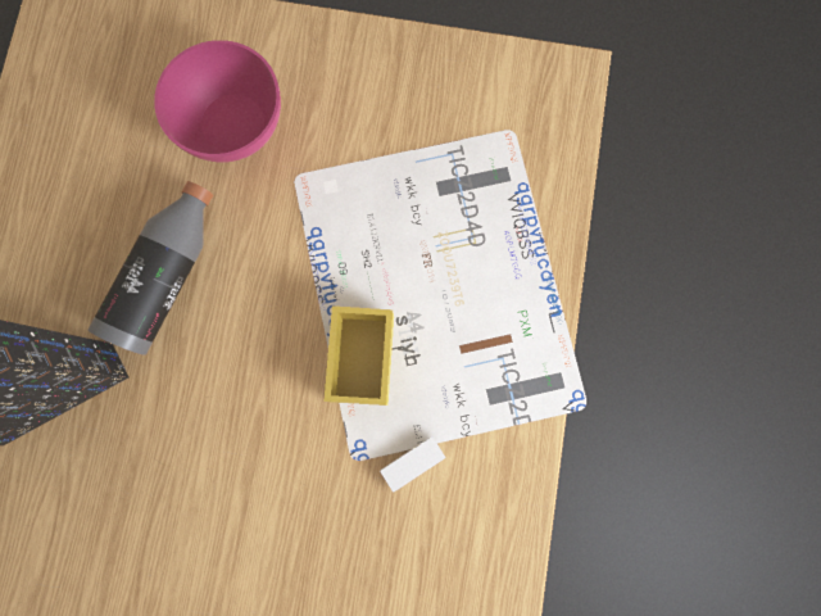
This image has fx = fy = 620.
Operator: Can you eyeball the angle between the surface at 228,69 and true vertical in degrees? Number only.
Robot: 28
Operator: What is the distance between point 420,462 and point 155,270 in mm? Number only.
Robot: 331
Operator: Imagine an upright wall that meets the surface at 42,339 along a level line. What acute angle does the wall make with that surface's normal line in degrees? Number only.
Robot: 90
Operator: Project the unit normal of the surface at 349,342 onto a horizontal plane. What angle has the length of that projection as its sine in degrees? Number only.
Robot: 0
